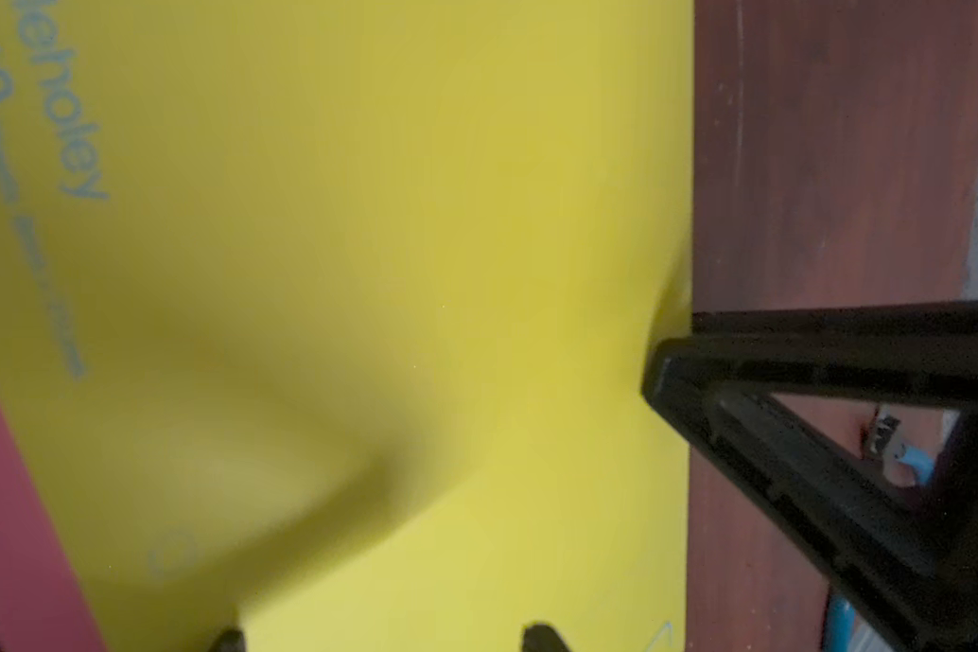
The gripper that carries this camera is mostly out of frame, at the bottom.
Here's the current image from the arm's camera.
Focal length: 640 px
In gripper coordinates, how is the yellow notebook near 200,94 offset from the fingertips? left 0.025 m, up 0.071 m, forward 0.019 m
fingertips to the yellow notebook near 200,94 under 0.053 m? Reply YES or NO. NO
